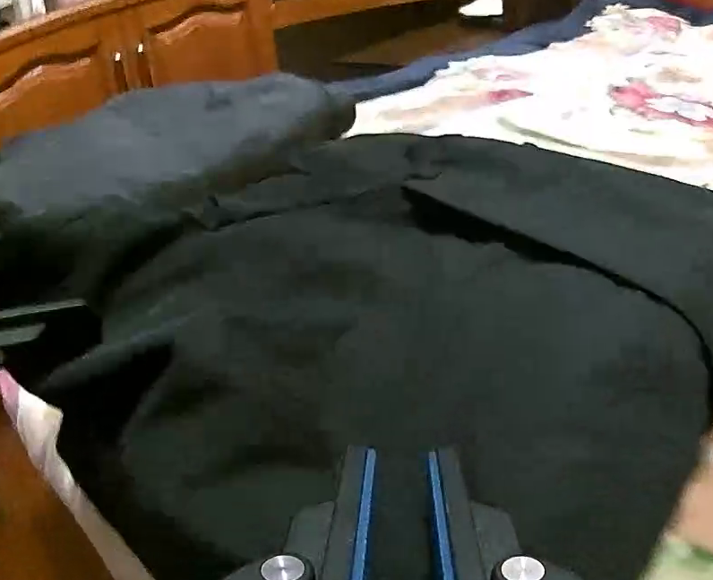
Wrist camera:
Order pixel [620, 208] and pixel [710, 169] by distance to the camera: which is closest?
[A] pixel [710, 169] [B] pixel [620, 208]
[B]
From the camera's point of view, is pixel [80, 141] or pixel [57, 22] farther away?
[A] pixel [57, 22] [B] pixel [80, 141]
[A]
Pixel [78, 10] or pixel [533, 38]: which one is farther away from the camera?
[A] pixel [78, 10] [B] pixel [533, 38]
[B]
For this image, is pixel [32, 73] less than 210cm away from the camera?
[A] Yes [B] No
[A]
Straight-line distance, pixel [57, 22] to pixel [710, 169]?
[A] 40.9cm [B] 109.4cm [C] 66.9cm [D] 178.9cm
[B]
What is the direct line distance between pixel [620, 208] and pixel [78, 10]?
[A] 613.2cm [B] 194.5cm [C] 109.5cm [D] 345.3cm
[C]
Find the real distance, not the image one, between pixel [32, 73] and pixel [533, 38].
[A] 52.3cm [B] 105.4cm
[B]
